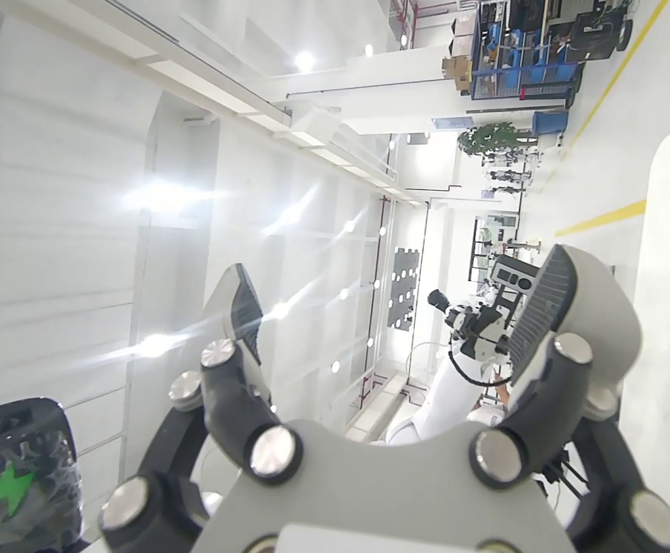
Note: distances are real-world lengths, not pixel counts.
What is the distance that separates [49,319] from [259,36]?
16.126ft

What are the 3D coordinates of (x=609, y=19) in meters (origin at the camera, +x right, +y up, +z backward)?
(2.621, 2.467, -2.131)

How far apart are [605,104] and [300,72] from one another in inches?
186.23

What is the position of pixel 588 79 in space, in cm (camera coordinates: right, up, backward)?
(338.1, 263.4, -311.1)

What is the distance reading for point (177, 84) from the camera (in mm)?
4498

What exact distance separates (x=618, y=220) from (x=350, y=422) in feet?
23.394

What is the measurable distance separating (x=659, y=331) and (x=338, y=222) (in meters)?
7.018

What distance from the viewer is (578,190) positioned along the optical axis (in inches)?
122.03

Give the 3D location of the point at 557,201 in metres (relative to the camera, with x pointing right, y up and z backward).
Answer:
(3.536, 1.182, -3.983)

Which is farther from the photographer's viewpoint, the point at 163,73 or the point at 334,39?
the point at 334,39

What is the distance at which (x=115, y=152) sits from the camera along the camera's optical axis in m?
4.514

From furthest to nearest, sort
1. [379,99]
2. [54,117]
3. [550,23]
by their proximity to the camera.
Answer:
1. [379,99]
2. [54,117]
3. [550,23]

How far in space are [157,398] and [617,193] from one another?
6835mm

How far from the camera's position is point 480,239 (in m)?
6.357

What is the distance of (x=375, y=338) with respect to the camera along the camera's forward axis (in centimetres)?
795.4

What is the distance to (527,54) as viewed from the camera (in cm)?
340.8

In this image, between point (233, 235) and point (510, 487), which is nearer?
point (510, 487)

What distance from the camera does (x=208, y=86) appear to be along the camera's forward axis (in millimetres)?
4414

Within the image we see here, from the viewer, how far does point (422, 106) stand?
4781 mm

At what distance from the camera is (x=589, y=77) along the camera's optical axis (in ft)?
10.066

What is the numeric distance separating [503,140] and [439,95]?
146.4 cm

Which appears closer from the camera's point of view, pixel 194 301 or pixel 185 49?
pixel 185 49

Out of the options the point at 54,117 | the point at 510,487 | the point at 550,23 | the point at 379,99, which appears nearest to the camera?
the point at 510,487
